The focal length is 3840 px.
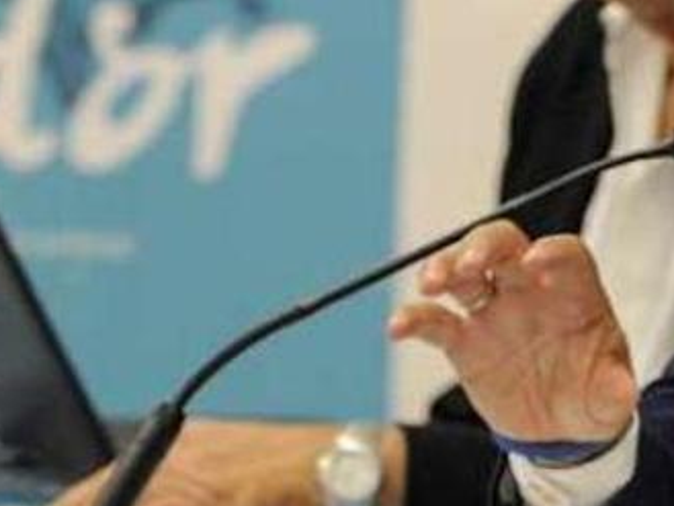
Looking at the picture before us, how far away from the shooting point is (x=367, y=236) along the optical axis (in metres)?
4.78

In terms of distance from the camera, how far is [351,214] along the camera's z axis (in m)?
4.78

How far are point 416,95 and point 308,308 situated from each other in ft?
7.41

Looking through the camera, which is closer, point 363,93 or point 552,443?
point 552,443

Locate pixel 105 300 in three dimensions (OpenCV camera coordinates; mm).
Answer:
(-287, 58, 4806)

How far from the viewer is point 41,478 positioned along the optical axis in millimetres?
3582

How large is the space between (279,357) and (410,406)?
0.58 feet

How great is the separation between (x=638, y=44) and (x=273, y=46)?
107 centimetres

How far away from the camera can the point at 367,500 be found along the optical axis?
3178 millimetres

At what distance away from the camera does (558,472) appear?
2.73 meters

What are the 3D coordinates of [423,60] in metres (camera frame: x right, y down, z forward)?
(0.11, -0.24, 4.75)

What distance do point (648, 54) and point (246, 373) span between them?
1.13 meters

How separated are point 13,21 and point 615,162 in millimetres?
2399

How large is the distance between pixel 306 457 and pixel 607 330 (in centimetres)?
69

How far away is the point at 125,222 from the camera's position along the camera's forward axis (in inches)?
189

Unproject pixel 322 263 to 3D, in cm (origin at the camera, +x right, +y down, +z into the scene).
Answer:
(-2, 1, 478)

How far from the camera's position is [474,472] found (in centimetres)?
321

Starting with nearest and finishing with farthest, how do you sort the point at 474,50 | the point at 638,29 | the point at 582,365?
the point at 582,365, the point at 638,29, the point at 474,50

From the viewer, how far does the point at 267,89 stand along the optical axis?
4.78m

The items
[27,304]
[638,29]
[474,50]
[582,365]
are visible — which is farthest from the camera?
[474,50]

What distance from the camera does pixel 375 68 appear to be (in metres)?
4.75

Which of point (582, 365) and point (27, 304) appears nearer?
point (582, 365)

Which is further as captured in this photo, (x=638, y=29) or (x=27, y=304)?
(x=638, y=29)
